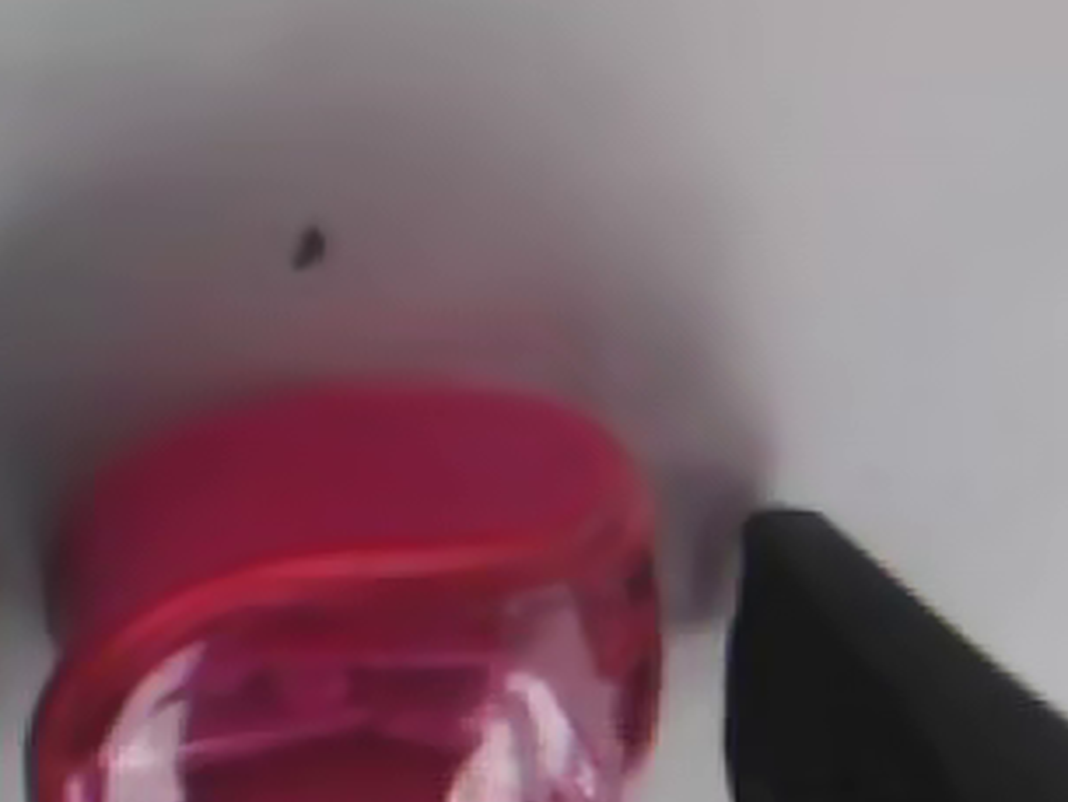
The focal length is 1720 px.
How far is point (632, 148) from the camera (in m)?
0.10
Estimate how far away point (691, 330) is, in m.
0.11
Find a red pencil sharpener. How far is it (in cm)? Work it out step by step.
Position in the image: (344, 723)
Edge pixels: (54, 675), (660, 675)
Size in the image = 660 - 54 = 606 px
Physical size ≈ 3.7 cm
Distance = focal length * physical size / size in the image = 1720 * 3.7 / 606 = 10.5 cm
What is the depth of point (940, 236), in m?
0.11
